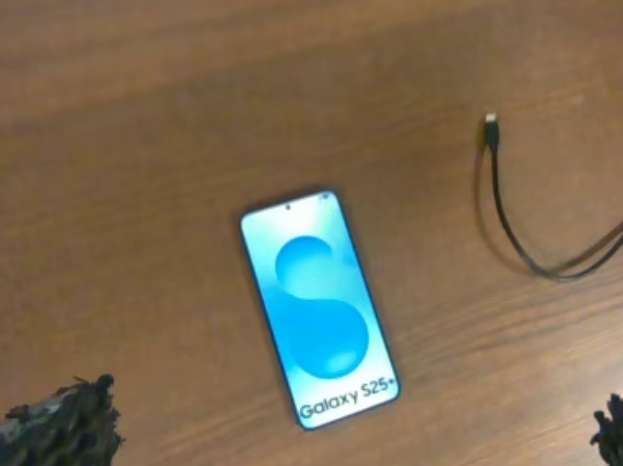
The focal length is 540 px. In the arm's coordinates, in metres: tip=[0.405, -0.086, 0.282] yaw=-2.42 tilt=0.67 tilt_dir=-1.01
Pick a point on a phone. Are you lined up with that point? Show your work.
Phone: pixel (338, 368)
Spot straight below the gripper: (314, 360)
Offset right in the picture ~ 0.017 m
Offset up in the picture ~ -0.005 m
Picture right, in the arm's axes = (cos(yaw), sin(yaw)) = (cos(-2.42), sin(-2.42)) = (-0.751, -0.661)
Picture up, in the arm's axes = (-sin(yaw), cos(yaw)) = (0.661, -0.751)
Move = offset right * picture right + offset up * picture up = 0.017 * (-0.751, -0.661) + (-0.005) * (0.661, -0.751) = (-0.016, -0.007) m
New position = tip + move = (0.405, -0.086) + (-0.016, -0.007) = (0.389, -0.093) m
Length of the move = sqrt((-0.016)**2 + (-0.007)**2) = 0.017 m
Lined up (within 0.02 m)? 0.017 < 0.02, so yes
